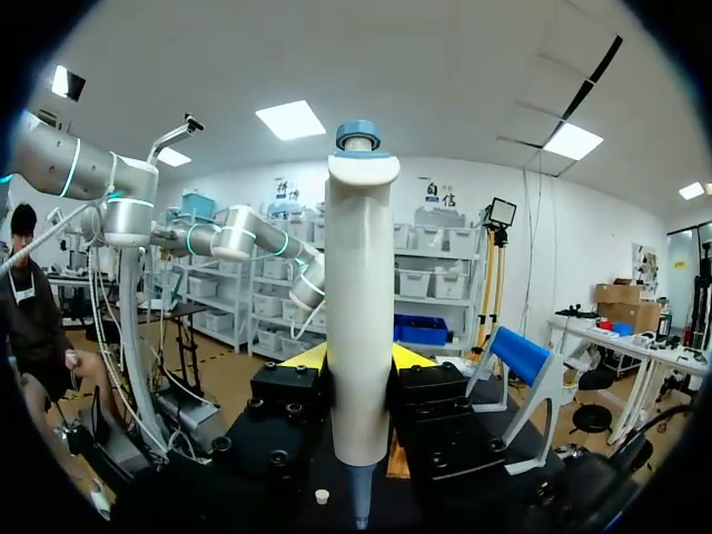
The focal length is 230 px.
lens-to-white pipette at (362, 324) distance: 8 cm
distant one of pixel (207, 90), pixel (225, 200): Pixel (225, 200)
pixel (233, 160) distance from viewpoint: 303 cm
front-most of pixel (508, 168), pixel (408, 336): Pixel (408, 336)
